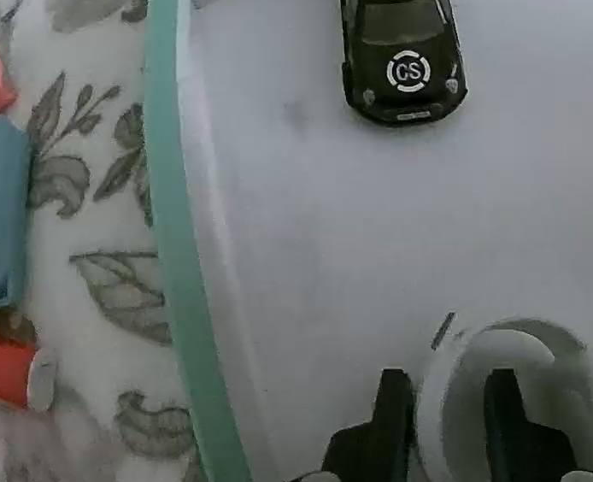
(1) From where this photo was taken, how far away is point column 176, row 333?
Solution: 4.5 in
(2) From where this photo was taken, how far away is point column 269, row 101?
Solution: 6.3 in
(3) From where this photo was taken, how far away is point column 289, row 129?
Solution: 6.1 in
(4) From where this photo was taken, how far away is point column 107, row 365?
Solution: 6.0 in
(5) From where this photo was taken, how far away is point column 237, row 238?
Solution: 5.9 in
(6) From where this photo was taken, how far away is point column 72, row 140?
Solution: 7.1 in
